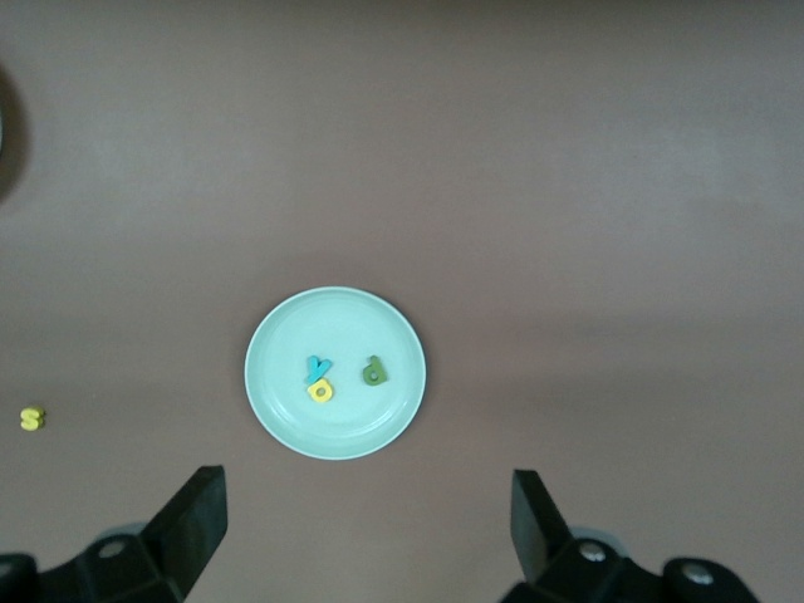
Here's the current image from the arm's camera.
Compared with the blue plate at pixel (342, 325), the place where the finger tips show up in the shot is lower.
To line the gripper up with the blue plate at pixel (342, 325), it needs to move 56 mm to the left.
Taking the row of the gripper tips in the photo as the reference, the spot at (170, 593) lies below it.
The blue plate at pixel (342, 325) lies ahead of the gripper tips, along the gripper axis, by 385 mm.
